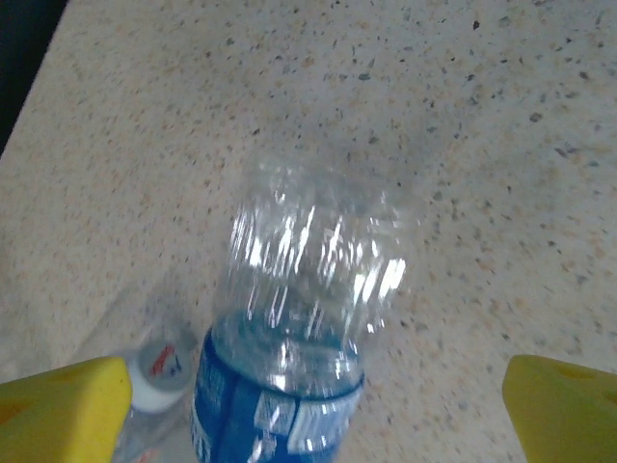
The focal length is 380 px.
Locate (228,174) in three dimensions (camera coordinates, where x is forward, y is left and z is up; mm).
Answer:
(194, 42, 31)

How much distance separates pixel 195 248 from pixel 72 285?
125 mm

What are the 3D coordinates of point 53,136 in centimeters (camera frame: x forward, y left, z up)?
(25.8, 17.7, 6.8)

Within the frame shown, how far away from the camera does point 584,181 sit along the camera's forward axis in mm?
127

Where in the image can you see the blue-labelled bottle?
(289,338)

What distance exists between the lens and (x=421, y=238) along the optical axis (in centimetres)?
15.3

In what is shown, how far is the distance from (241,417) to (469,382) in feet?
0.300

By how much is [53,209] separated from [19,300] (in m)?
0.095

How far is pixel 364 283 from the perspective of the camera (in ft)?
0.548

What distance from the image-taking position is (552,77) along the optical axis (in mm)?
127

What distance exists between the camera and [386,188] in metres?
0.158

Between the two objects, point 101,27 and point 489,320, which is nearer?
point 489,320

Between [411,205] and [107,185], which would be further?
[107,185]

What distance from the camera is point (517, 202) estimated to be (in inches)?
5.37

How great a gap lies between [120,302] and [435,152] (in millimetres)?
214

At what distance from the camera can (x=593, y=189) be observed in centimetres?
12.6

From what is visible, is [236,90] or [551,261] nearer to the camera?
[551,261]

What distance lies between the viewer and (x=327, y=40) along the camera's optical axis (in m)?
0.162
